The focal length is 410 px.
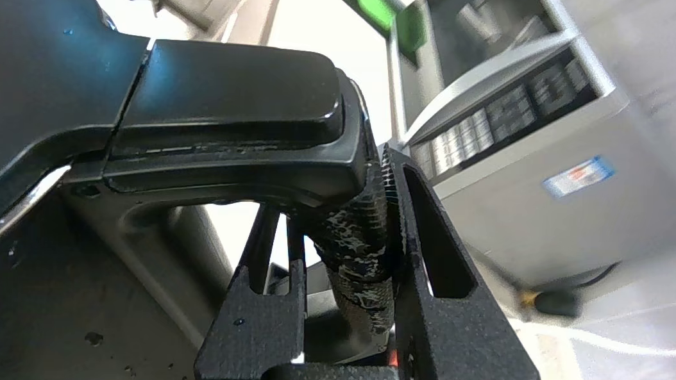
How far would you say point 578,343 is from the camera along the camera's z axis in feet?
2.274

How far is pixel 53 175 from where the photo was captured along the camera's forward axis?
7.0 cm

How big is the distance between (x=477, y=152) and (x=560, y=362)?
411 mm

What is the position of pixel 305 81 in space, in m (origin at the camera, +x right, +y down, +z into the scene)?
(-0.007, -0.024, 0.090)

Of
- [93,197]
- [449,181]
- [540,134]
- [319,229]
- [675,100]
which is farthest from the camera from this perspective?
[675,100]

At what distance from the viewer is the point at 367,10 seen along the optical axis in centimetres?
86.8

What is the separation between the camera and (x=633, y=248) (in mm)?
636

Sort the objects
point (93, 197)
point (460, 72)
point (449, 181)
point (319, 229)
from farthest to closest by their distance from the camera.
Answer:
point (460, 72) → point (449, 181) → point (319, 229) → point (93, 197)

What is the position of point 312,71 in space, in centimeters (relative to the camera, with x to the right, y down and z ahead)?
(-0.6, -2.7, 9.2)

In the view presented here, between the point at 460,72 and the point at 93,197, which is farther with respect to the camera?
the point at 460,72

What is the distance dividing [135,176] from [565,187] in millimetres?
554

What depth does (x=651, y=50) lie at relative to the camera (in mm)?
807

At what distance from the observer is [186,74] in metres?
0.084

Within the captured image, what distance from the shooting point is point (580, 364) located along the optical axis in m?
0.677

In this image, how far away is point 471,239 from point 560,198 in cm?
13.7

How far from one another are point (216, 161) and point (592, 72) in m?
0.479

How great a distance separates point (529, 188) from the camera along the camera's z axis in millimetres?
529

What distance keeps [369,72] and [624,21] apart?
1.802 ft

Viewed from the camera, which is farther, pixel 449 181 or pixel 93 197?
pixel 449 181

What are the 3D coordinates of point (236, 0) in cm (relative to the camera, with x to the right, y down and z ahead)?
(-36.7, -68.6, 145.8)

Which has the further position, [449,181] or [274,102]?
[449,181]

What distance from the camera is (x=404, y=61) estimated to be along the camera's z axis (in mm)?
787

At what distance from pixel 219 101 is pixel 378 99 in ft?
2.334
